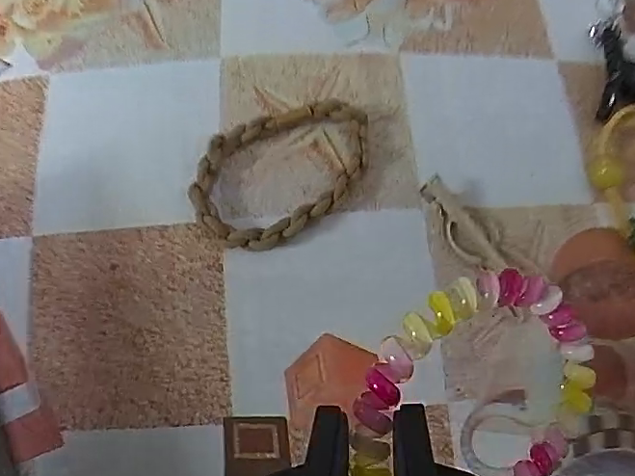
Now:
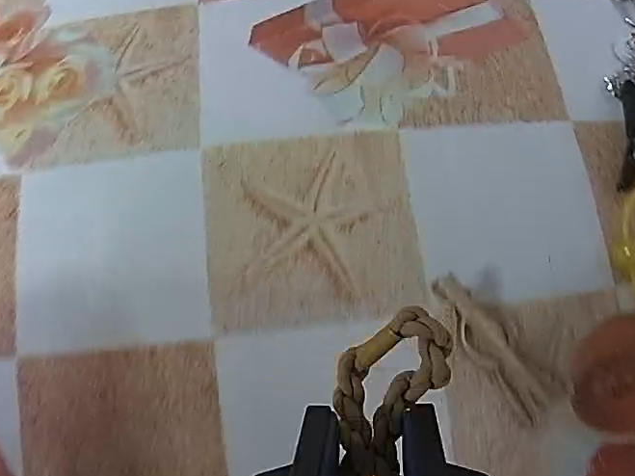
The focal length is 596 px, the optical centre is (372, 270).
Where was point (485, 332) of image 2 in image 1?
[469, 232]
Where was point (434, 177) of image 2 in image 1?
[429, 95]
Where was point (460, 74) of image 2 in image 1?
[456, 12]
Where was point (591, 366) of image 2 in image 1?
[569, 271]
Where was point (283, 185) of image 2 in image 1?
[293, 92]
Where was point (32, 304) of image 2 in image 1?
[50, 188]
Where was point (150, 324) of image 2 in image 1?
[163, 206]
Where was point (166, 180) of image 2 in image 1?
[186, 83]
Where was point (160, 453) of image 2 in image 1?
[163, 325]
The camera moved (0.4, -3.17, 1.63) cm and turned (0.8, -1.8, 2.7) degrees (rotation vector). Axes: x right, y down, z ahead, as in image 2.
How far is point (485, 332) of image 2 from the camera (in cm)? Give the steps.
Same point in image 1: (469, 232)
Lens distortion: small
Corrected for the turn = (469, 232) rotated by (-0.8, 1.8, -2.7) degrees = (487, 235)
Disparity in y = 235 − 332 = -97 px
Pixels from centre = 235 − 270 = -35 px
Depth = (focal length × move down − pixels from centre × move ahead) / disparity = (596 × (-3.17) − (-35) × 1.63) / (-97) = (-1889.32 − (-57.05)) / (-97) = -1832.27 / (-97) = 18.9 cm
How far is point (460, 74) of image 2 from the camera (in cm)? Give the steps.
Same point in image 1: (456, 12)
Lens distortion: too large to triangulate
Depth by eye ≈ 21.0 cm
